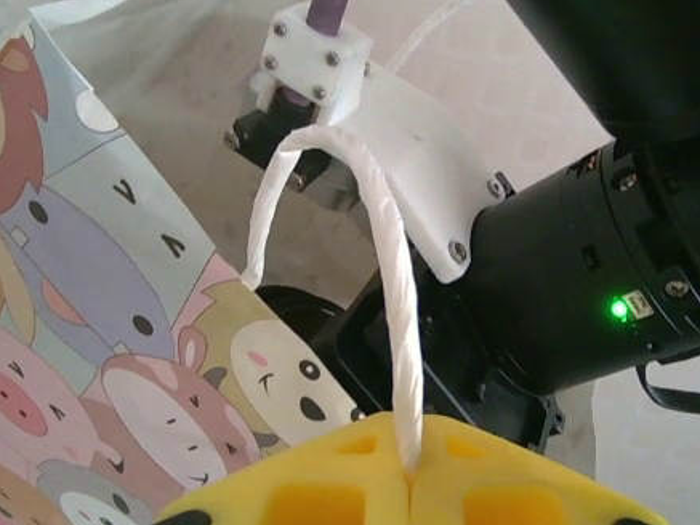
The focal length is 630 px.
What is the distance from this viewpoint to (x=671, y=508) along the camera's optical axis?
677 millimetres

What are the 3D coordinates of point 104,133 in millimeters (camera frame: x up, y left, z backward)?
(28, 52, -138)

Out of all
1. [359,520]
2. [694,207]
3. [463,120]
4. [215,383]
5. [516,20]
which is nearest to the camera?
[359,520]

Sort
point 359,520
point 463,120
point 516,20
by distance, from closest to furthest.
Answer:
point 359,520 → point 516,20 → point 463,120

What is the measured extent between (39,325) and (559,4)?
156 millimetres

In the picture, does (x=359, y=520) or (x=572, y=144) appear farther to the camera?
(x=572, y=144)

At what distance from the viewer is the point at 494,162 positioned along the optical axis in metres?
0.625

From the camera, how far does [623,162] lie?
0.459 ft

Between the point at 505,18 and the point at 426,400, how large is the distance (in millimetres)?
515

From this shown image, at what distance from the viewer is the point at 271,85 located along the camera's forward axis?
153 mm

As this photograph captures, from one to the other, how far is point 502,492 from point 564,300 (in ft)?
0.284

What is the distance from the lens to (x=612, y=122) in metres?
0.118

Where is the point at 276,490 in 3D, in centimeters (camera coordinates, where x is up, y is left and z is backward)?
(-2.6, 0.8, -7.1)

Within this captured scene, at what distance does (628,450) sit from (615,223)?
0.632 m

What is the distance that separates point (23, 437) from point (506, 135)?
508 millimetres

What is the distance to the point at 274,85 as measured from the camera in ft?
0.501

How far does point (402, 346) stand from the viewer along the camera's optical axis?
3.22 inches

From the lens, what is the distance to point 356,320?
0.509 ft

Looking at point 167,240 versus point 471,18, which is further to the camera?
point 471,18

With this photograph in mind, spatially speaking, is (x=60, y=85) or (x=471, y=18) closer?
(x=60, y=85)

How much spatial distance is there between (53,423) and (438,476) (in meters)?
0.167

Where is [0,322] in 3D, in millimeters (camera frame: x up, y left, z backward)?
(-17, 99, -187)

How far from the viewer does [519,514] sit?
0.071m
